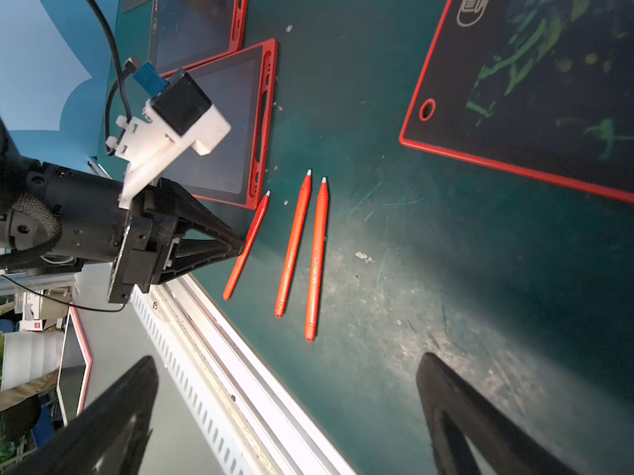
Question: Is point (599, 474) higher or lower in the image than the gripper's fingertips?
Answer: lower

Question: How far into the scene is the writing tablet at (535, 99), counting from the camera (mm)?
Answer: 127 mm

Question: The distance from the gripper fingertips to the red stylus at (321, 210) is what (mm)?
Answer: 126 mm

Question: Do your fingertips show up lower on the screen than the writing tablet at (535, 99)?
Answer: yes

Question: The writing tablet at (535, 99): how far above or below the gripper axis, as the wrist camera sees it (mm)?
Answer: up 80 mm

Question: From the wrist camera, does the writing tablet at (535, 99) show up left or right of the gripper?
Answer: right

